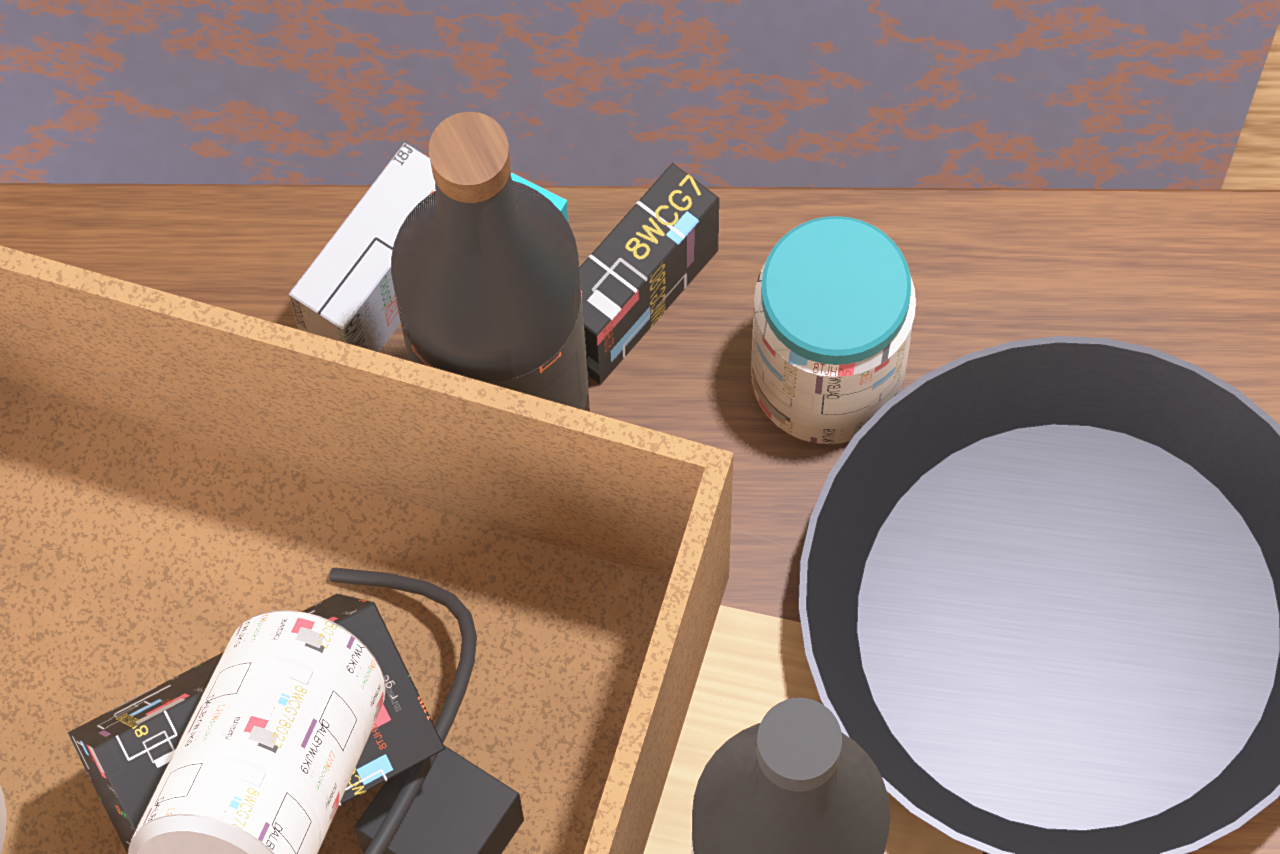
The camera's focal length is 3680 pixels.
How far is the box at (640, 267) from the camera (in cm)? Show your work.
Real size: about 8.6 cm
Endpoints: (584, 332), (709, 190)
Size in the image = sqrt((709 - 584)^2 + (332 - 190)^2) = 189 px
Depth = focal length * real size / size in the image = 3680 * 8.6 / 189 = 167.4 cm
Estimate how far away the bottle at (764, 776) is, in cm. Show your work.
Real size: about 6.9 cm
Endpoints: (700, 776), (880, 776)
Size in the image = 880 - 700 = 180 px
Depth = focal length * real size / size in the image = 3680 * 6.9 / 180 = 141.1 cm
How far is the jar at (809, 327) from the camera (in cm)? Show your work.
Real size: about 6.7 cm
Endpoints: (753, 323), (910, 337)
Size in the image = sqrt((910 - 753)^2 + (337 - 323)^2) = 158 px
Depth = focal length * real size / size in the image = 3680 * 6.7 / 158 = 156.1 cm
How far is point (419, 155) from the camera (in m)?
1.630
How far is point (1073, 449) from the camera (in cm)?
164.9
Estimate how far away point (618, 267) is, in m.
1.616
